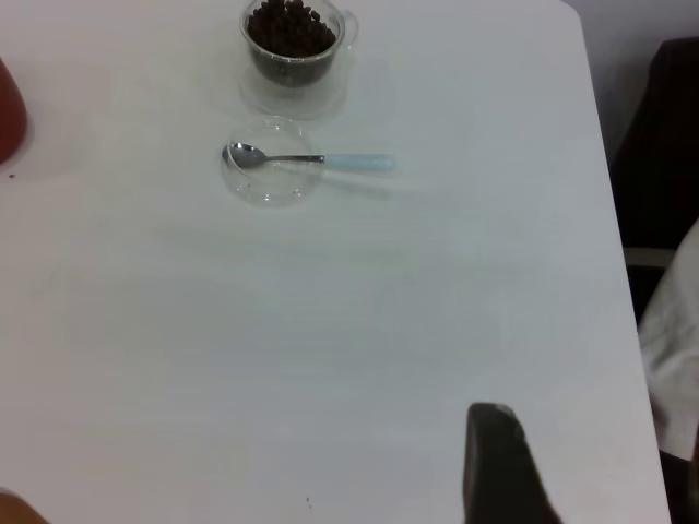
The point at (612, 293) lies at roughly 21.4 in from the camera.
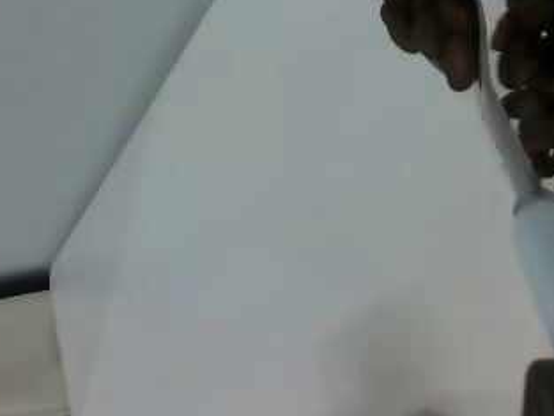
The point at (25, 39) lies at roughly 24.1 in from the camera.
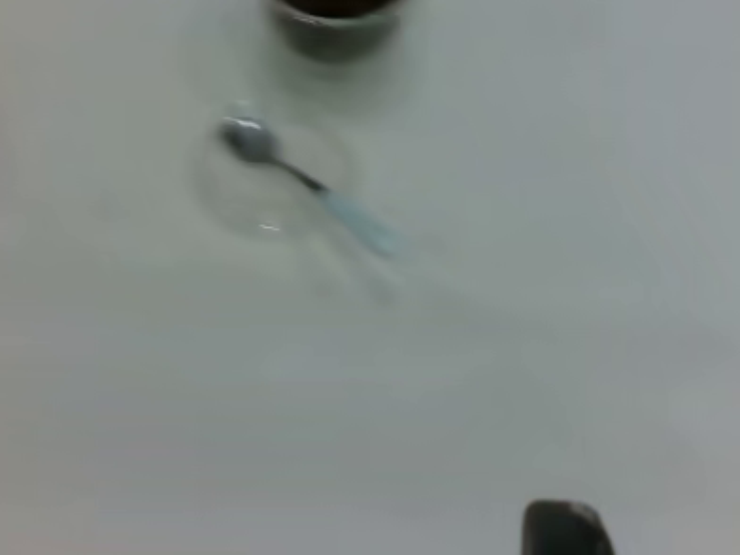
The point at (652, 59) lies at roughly 26.5 in from the camera.
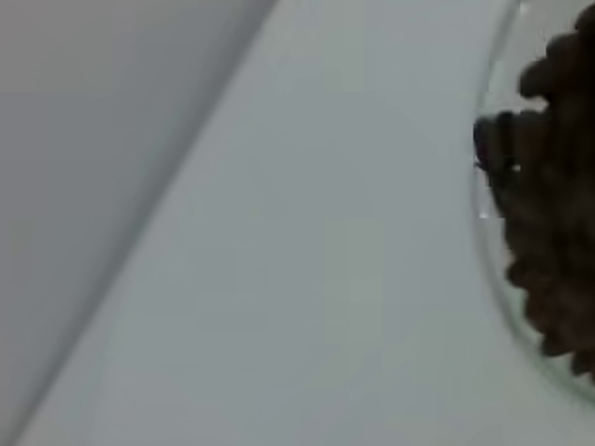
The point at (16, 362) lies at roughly 31.5 in from the camera.
